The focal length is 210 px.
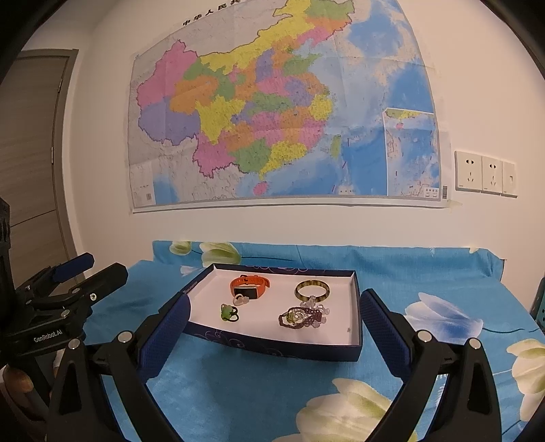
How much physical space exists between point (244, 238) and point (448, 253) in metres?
0.49

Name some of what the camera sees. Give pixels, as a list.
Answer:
- small clear charm (240, 300)
- door (31, 153)
- green hair tie (227, 312)
- brown-green bangle (312, 289)
- orange smart band (250, 286)
- purple beaded bracelet (301, 317)

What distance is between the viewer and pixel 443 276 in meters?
0.33

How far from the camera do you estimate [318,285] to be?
0.38m

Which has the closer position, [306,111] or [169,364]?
[169,364]

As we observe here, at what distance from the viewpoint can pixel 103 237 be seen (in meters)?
0.76

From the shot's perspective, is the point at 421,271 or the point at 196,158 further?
the point at 196,158

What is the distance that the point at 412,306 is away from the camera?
27.2 centimetres

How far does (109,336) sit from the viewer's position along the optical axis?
0.24 meters

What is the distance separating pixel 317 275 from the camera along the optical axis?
1.249 ft

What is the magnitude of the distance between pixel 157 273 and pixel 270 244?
0.30m

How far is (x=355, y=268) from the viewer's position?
41.7 cm

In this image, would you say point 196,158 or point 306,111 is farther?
point 196,158

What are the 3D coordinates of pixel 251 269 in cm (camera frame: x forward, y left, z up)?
(41.7, 4.4, -7.0)

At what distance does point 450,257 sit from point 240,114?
0.58 meters

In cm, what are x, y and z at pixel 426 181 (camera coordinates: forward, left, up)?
(34.4, -32.3, 11.3)

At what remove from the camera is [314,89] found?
1.157 feet

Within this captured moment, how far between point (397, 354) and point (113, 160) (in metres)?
0.91
